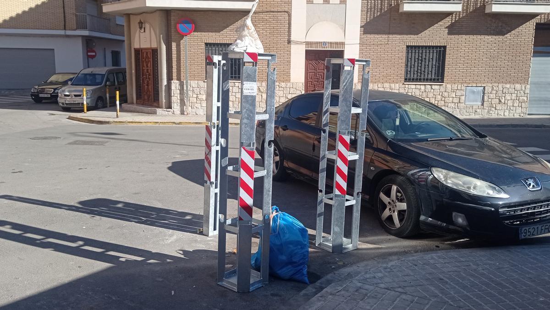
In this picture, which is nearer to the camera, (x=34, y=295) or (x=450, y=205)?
(x=34, y=295)

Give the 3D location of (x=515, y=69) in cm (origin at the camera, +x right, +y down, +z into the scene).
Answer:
(945, -335, 1966)

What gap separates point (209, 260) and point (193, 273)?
36cm

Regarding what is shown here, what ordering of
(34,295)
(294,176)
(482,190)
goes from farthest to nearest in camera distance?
(294,176) > (482,190) > (34,295)

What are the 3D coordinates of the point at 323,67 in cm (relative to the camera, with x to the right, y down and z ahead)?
(186, -332, 1906)

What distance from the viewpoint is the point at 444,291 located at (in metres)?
4.35

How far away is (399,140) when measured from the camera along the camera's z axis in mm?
6105

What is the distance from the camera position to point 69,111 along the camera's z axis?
66.4 feet

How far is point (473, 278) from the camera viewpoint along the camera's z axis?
15.2ft

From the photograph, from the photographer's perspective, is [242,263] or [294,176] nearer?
[242,263]

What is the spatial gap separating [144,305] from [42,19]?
31.4 meters

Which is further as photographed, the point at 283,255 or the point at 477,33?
the point at 477,33

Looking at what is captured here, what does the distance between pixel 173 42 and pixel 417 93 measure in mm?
9610

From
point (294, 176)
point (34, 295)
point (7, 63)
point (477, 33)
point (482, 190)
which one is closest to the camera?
point (34, 295)

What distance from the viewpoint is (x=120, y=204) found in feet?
23.2

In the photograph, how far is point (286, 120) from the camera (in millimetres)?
7891

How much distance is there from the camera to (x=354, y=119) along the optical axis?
650 cm

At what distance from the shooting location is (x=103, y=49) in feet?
112

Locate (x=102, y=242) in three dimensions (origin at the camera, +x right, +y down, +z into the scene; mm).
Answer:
(-1928, 973, 5586)

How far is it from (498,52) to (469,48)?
3.98ft

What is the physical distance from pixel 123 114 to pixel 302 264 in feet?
51.9

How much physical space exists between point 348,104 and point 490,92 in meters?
16.6

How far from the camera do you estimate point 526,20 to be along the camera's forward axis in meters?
19.4
